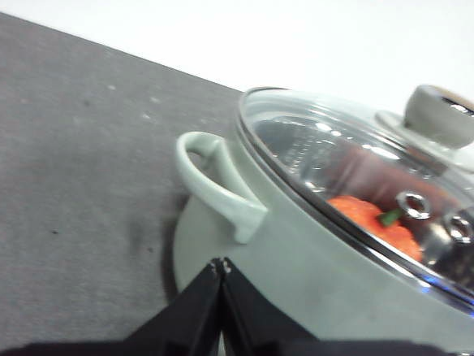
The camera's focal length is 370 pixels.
fingertip plane to the lid near (402, 210): 141 mm
lateral correction for the lid near (402, 210): Right 136 mm
